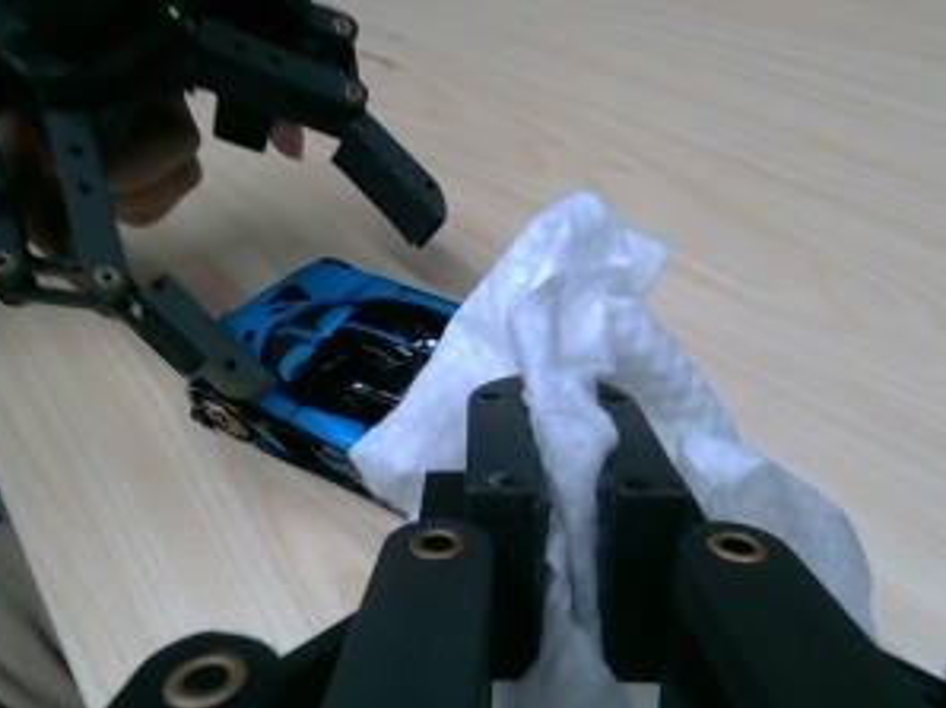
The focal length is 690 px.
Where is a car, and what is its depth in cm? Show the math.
Location: (338, 328)
Edges: (273, 456), (355, 270)
Size in the image = √((355 − 273)² + (456 − 270)²) = 203 px
Real size ≈ 6.9 cm
Depth = focal length × real size ÷ size in the image = 690 × 6.9 ÷ 203 = 23.5 cm
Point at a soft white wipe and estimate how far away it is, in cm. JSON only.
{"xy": [553, 325], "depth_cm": 9.8}
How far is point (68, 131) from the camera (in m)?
0.171
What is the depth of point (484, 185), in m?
0.299
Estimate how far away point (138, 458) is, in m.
0.227
